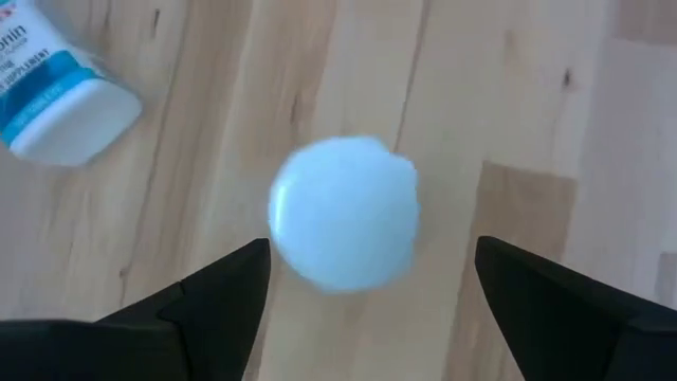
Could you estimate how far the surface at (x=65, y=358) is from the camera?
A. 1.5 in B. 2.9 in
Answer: A
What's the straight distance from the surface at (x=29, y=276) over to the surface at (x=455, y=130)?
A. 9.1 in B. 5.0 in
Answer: A
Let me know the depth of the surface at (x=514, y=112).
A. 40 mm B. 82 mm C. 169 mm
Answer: C
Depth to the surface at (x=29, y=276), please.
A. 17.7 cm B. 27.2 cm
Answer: A
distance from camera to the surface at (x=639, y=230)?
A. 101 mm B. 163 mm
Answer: B
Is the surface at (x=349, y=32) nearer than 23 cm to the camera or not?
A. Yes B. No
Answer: A
